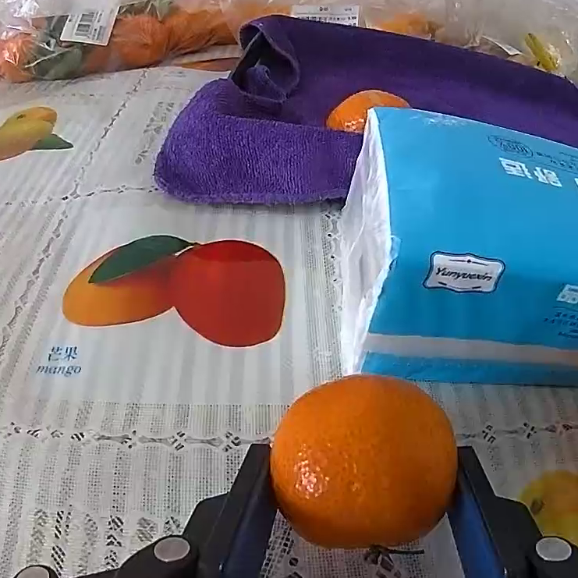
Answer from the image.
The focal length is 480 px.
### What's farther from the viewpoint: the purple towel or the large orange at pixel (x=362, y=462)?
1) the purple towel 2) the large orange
1) the purple towel

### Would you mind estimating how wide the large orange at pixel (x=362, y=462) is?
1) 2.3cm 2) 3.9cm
2) 3.9cm

